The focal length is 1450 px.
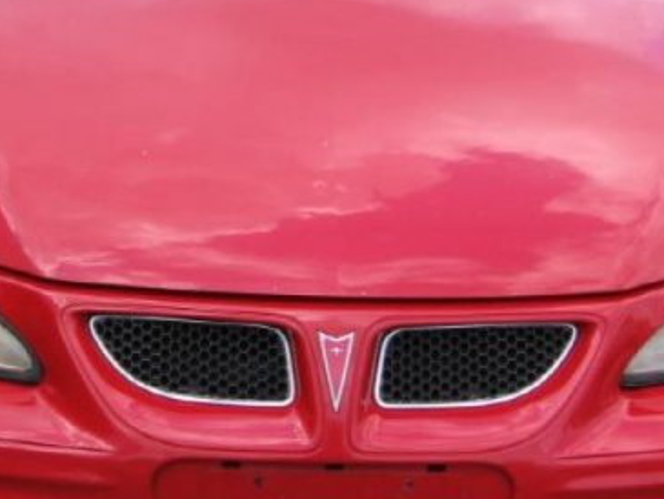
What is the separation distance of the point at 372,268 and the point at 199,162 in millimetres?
341

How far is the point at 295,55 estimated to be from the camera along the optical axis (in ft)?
7.87

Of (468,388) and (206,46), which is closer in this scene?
(468,388)

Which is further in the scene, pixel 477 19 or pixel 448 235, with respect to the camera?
pixel 477 19

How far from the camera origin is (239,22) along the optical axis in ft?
8.26

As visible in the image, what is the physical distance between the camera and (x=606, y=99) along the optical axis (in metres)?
2.35

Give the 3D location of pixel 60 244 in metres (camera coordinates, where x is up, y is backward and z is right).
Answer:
(0.01, -1.97, -0.37)

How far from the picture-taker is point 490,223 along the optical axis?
2008mm

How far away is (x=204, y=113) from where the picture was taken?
222 centimetres

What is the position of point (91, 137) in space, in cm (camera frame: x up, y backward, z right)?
(17, -217, -36)

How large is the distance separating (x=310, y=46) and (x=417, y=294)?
0.68m

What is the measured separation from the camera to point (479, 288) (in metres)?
1.92

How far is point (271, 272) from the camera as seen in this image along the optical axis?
1921 millimetres

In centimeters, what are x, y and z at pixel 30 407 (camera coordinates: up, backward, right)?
(-21, -191, -40)

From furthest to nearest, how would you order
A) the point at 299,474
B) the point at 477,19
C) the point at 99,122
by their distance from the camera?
the point at 477,19
the point at 99,122
the point at 299,474

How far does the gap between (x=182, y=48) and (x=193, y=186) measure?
1.47 ft

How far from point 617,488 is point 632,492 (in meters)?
0.02

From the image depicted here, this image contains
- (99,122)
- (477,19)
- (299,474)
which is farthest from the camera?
(477,19)

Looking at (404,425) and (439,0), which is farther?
(439,0)

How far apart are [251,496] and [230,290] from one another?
265 millimetres

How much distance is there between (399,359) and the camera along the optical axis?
191 cm

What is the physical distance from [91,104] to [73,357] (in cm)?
51

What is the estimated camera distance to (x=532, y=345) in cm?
194
